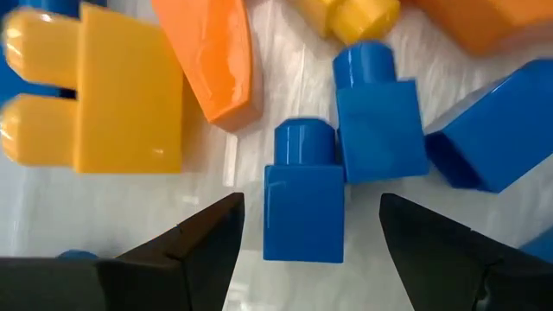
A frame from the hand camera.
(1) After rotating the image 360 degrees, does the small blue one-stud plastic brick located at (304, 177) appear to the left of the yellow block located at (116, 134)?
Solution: No
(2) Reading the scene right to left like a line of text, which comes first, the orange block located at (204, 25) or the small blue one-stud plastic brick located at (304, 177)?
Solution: The small blue one-stud plastic brick
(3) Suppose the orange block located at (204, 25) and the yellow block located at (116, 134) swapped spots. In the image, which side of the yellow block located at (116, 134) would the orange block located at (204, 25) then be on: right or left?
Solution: Left
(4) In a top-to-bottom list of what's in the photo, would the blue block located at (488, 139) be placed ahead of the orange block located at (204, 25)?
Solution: No
